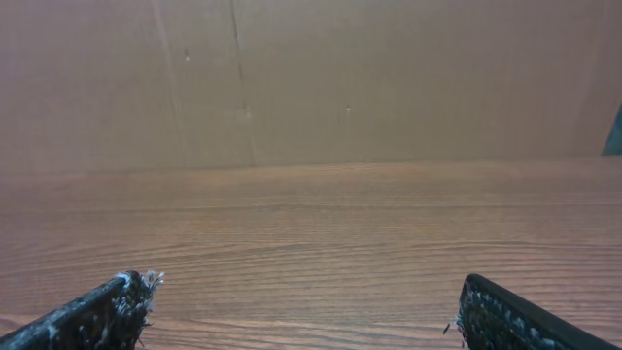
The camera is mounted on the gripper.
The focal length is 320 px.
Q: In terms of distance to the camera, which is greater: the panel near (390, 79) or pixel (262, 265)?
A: the panel near (390, 79)
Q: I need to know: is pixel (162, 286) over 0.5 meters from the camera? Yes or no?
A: no
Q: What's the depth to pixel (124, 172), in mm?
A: 676 millimeters
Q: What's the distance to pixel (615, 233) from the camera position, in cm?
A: 38.5 centimeters
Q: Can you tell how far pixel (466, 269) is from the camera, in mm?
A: 349 millimeters
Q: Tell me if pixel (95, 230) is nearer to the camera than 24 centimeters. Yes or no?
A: no
